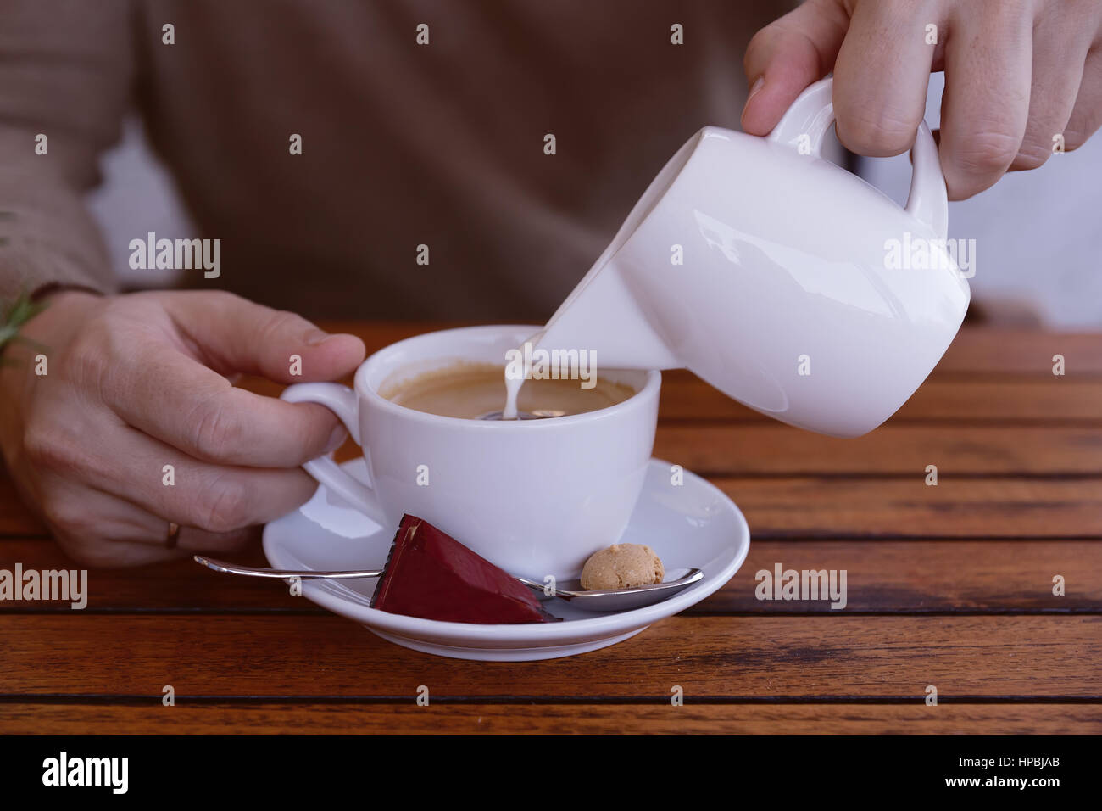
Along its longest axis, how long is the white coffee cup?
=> about 113 mm
